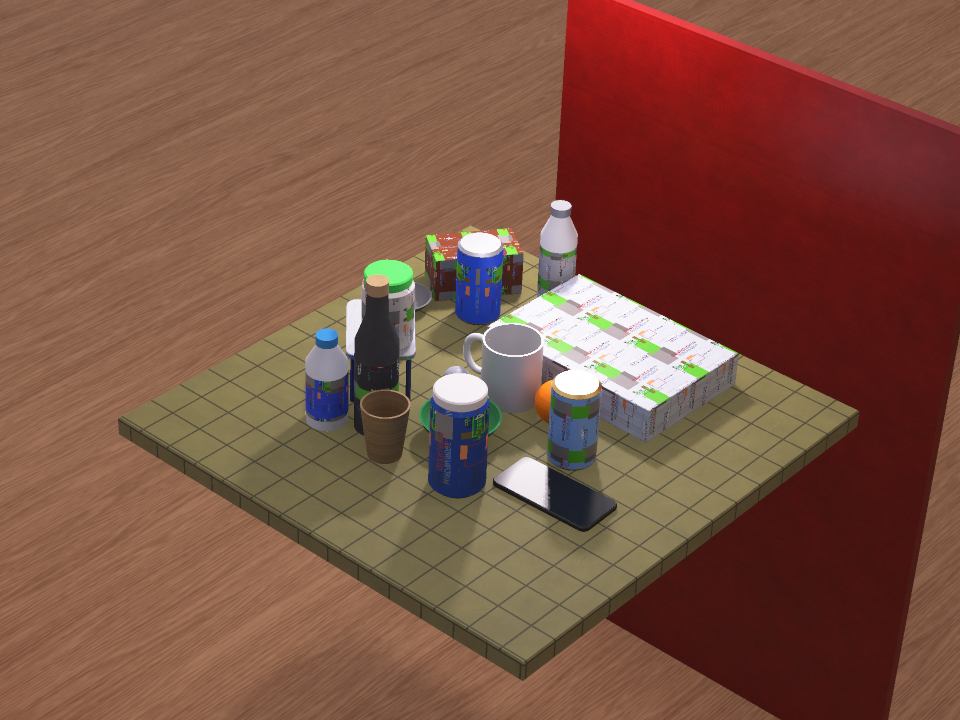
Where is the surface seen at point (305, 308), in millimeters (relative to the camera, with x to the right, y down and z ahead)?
(-377, -111, 4836)

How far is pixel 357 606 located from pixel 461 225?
1371 millimetres

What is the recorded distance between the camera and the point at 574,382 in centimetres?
292.1

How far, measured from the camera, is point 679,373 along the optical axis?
307.0 cm

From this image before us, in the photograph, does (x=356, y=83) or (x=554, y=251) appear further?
(x=356, y=83)

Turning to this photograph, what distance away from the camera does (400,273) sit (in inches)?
117.84

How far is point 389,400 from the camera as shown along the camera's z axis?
2968 millimetres

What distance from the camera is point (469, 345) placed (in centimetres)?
309.9

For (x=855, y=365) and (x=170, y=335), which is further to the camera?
(x=170, y=335)

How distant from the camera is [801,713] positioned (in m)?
3.773

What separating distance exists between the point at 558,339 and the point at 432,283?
26.4cm

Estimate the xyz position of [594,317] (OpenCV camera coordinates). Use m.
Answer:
(0.163, -0.060, 3.181)

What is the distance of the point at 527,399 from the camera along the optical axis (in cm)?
306.5

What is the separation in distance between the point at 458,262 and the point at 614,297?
0.758 feet

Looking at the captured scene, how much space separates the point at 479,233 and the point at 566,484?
0.473m

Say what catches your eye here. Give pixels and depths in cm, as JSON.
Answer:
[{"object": "bottle", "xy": [557, 248], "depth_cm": 323.9}]

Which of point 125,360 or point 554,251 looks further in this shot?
point 125,360

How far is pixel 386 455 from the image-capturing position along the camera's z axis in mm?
2953
